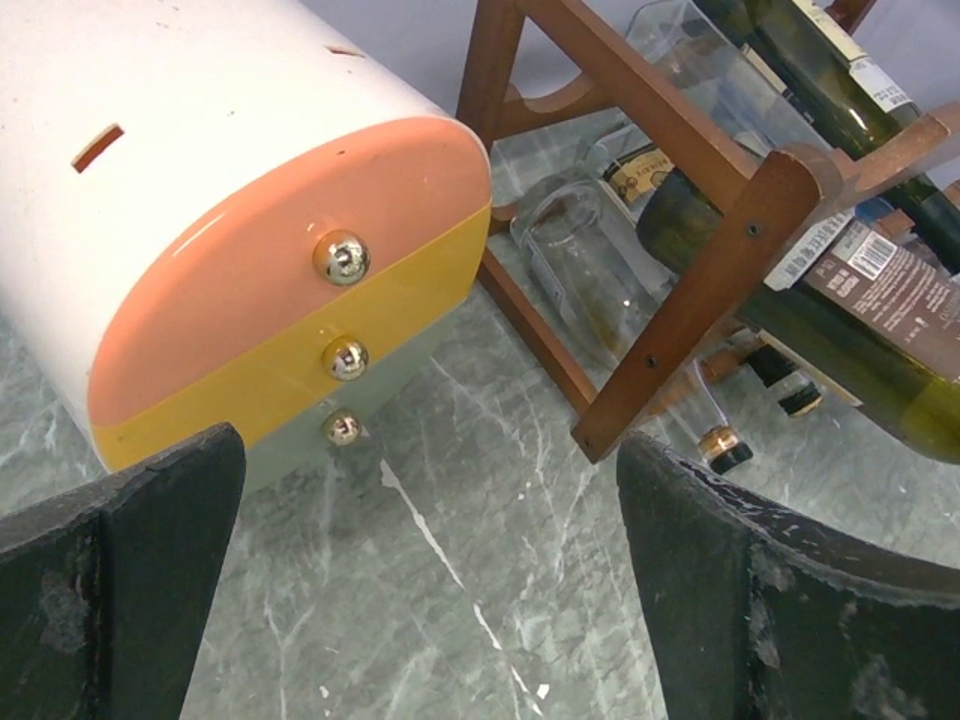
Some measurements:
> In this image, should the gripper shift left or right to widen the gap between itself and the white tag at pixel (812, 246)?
left
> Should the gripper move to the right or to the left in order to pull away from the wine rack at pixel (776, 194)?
left
